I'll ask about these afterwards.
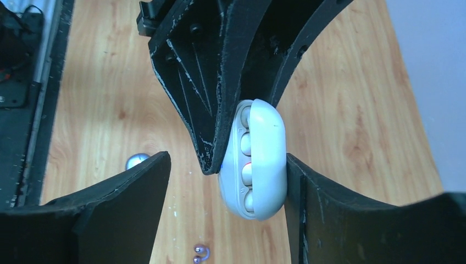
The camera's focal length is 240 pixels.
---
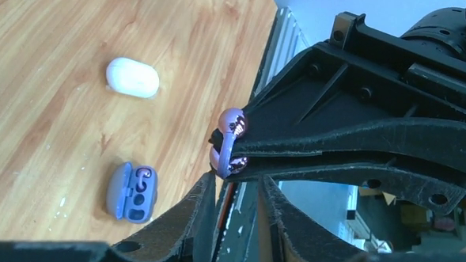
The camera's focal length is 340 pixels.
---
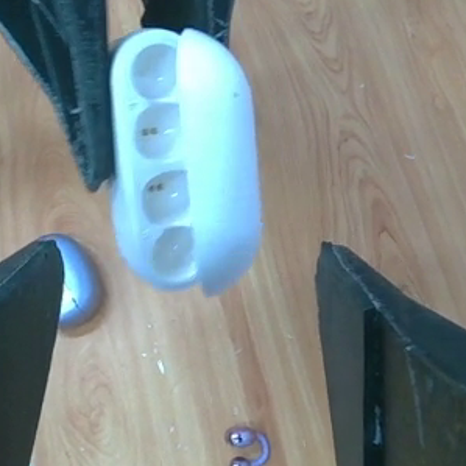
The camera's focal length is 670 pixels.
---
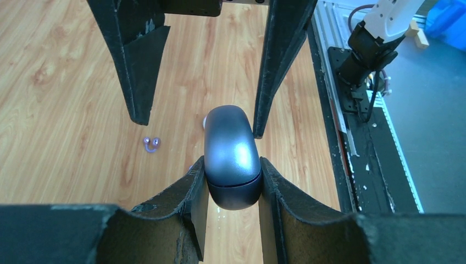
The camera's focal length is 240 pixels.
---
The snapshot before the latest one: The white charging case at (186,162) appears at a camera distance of 0.163 m.
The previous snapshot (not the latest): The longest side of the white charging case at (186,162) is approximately 0.063 m.
